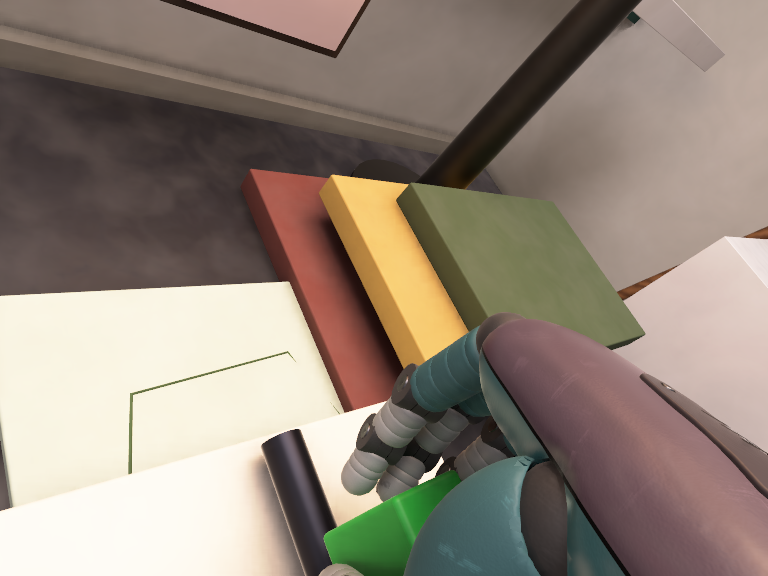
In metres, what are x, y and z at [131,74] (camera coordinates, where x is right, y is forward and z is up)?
(-0.776, 1.577, 0.656)

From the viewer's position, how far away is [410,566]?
0.349ft

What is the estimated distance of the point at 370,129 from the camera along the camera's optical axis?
2.28m

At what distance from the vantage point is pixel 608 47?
241.2cm

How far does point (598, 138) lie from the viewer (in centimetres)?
246.7

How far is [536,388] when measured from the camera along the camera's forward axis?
10.6 cm

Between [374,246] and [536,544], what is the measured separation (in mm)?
355

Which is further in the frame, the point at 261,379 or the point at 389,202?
the point at 389,202

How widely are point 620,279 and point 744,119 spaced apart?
0.80 m

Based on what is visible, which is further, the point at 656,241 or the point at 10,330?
the point at 656,241

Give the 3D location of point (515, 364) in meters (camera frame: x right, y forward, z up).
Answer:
(0.030, 0.116, -0.017)

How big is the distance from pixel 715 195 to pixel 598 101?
69.8 cm

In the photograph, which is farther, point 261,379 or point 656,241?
point 656,241

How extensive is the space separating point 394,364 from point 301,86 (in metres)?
1.79

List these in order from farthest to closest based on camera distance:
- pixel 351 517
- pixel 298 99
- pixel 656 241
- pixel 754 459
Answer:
pixel 656 241
pixel 298 99
pixel 351 517
pixel 754 459

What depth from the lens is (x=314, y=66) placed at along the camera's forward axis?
1926 millimetres

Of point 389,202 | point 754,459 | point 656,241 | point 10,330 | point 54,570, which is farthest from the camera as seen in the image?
point 656,241

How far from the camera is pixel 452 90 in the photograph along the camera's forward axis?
2383 mm

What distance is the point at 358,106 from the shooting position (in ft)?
7.24

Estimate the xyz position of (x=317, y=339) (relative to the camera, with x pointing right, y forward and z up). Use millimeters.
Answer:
(-54, 417, -42)

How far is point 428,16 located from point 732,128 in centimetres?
130.7

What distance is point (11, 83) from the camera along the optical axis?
41.2 cm

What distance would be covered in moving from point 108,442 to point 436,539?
0.26 m
